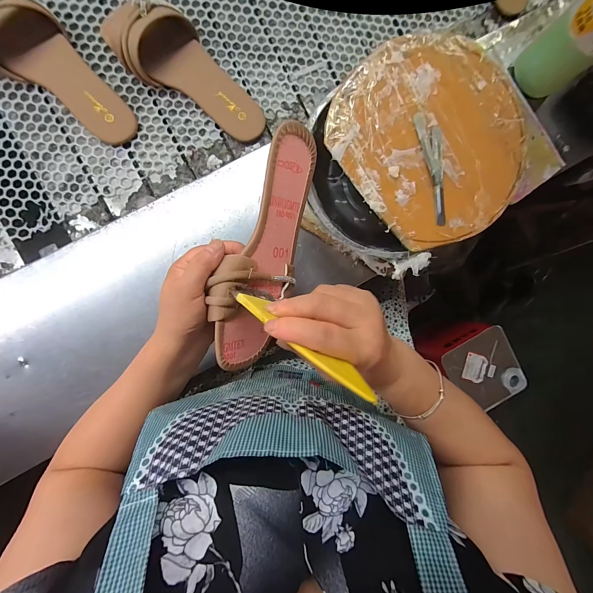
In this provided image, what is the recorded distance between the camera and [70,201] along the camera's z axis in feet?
1.316

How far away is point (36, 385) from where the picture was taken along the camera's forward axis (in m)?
0.379

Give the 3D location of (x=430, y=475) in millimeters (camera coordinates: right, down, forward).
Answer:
(112, 150, 233)

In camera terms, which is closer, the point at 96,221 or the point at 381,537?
the point at 381,537

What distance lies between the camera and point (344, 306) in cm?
21.0

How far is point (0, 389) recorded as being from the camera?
374 millimetres

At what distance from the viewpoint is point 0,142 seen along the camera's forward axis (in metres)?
0.392

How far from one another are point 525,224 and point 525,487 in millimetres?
1222

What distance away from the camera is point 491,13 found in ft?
1.512

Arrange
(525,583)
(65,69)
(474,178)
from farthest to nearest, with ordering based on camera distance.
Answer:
(65,69), (474,178), (525,583)

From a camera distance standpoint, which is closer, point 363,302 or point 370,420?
point 363,302

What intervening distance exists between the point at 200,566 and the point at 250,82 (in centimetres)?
55.2

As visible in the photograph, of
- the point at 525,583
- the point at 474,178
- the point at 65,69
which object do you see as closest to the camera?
the point at 525,583

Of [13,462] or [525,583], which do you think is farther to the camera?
[13,462]

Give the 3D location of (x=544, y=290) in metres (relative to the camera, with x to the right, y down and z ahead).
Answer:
(1.107, -0.027, 1.235)

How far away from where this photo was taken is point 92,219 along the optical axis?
0.404 meters

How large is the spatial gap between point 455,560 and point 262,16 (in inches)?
26.23

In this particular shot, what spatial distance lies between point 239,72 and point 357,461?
0.530 metres

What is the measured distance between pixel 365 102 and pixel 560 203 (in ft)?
4.032

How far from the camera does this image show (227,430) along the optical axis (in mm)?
226

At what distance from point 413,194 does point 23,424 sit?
60.3 centimetres

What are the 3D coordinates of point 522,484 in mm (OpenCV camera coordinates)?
(233, 193, 286)

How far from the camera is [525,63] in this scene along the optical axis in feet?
1.380
